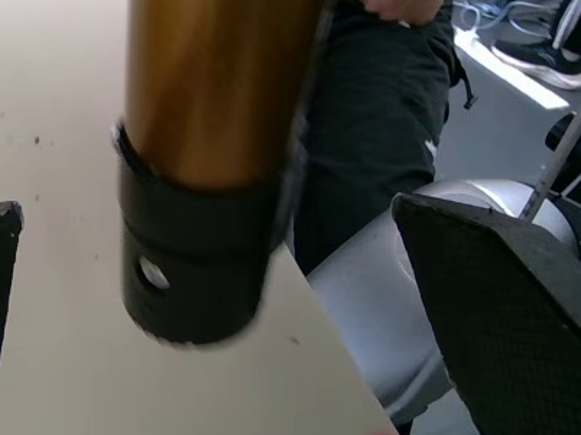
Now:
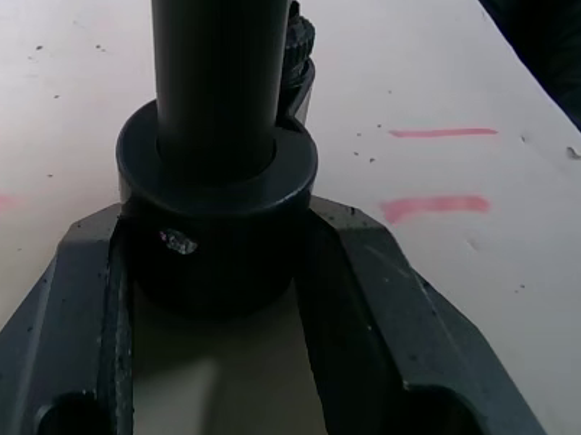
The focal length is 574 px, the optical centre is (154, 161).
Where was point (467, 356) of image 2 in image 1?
on the gripper
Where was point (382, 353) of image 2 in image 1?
on the gripper
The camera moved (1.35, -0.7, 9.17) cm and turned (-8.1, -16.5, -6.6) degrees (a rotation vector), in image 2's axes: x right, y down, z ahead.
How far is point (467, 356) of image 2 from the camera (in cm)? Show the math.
Same point in image 1: it moves with the camera, so can't triangulate
Depth by eye ≈ 6.1 cm
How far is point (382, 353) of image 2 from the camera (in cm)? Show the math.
Same point in image 1: it moves with the camera, so can't triangulate
Depth by eye ≈ 6.1 cm
